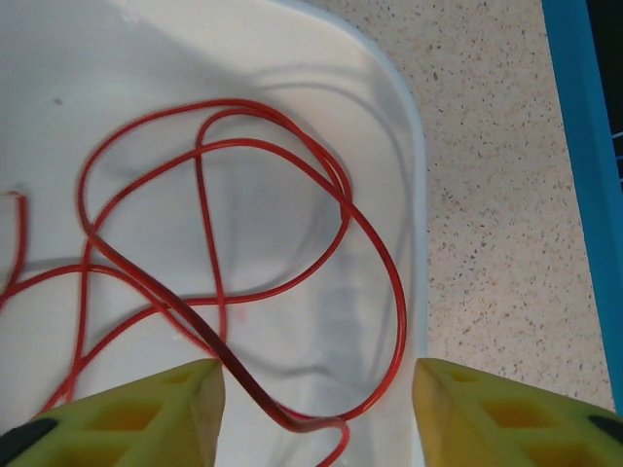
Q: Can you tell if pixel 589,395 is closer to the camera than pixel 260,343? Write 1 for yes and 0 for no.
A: 0
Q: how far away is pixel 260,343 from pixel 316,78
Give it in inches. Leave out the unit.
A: 4.7
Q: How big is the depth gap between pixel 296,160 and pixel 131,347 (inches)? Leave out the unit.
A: 1.3
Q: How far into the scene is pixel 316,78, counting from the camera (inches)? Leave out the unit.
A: 6.3
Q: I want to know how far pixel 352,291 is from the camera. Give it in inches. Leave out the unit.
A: 7.1
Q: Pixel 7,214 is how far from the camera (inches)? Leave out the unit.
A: 5.7
